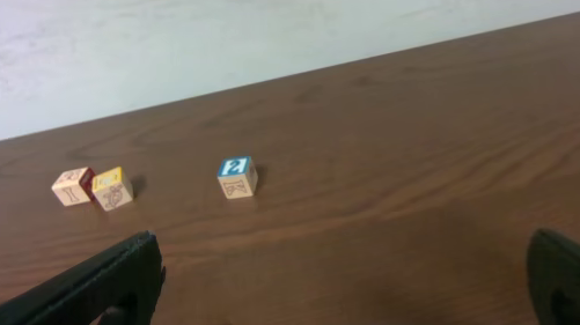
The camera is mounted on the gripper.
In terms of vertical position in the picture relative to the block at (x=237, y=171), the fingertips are further down.
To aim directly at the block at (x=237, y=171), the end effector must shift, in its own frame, down.
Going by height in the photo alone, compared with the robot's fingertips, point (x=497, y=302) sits lower.
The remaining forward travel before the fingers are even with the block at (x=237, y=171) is 0.245 metres.
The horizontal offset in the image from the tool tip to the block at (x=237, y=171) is 0.101 metres to the left.
